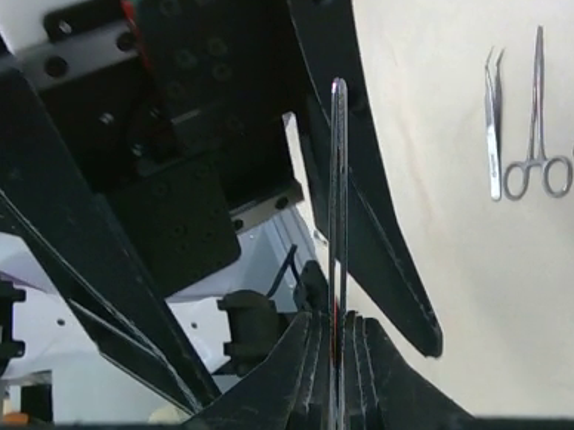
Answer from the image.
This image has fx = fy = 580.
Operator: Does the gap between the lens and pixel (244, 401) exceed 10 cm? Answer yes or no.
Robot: No
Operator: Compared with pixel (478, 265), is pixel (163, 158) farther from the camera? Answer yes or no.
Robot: No
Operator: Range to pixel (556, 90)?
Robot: 39.8 cm
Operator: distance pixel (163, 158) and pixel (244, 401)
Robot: 11.8 cm
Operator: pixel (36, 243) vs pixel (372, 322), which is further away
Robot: Pixel (36, 243)
